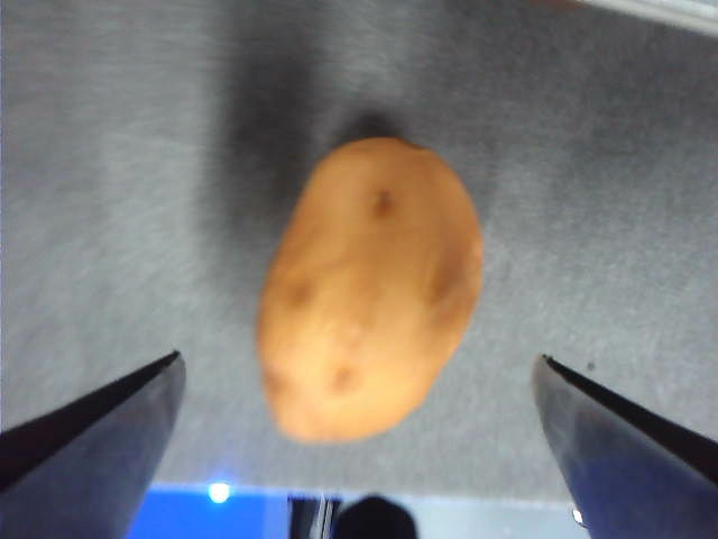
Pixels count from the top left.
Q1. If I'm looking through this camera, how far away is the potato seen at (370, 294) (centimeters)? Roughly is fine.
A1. 13 cm.

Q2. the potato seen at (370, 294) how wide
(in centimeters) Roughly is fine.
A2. 6 cm.

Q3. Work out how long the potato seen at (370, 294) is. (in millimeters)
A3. 91 mm.

